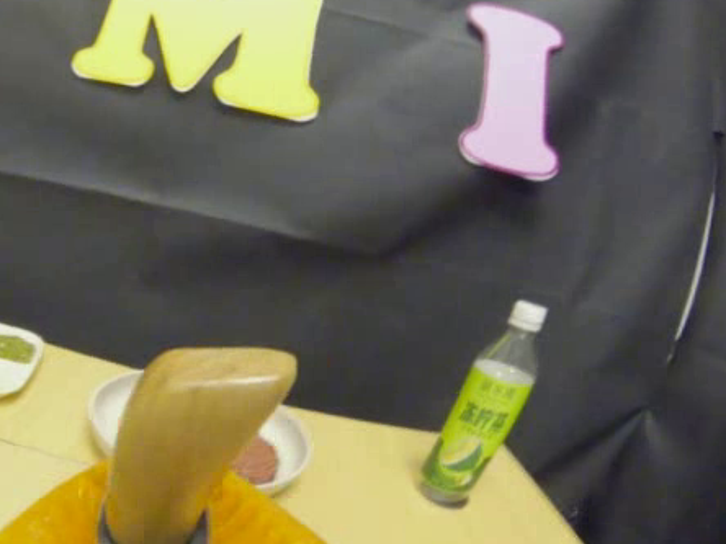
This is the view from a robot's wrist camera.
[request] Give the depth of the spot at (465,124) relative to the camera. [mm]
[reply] approximately 793 millimeters
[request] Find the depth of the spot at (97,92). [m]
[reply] approximately 0.60 meters
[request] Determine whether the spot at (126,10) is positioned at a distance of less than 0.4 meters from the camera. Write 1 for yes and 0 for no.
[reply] 0
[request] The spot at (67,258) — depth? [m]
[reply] approximately 0.63 meters
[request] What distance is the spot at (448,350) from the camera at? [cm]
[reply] approximately 85 centimeters
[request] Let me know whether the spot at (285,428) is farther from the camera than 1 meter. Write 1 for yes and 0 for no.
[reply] 0
